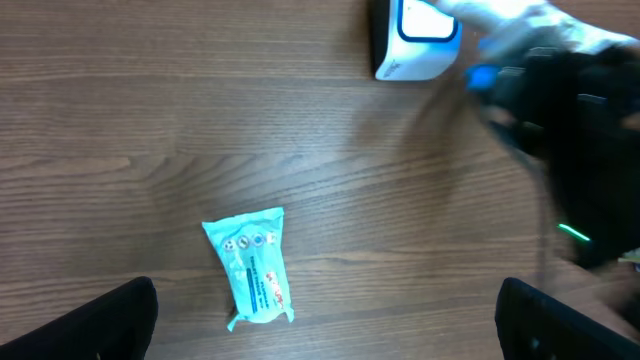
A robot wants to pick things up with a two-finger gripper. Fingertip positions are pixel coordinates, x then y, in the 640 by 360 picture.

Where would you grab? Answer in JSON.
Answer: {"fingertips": [[215, 271], [292, 262]]}

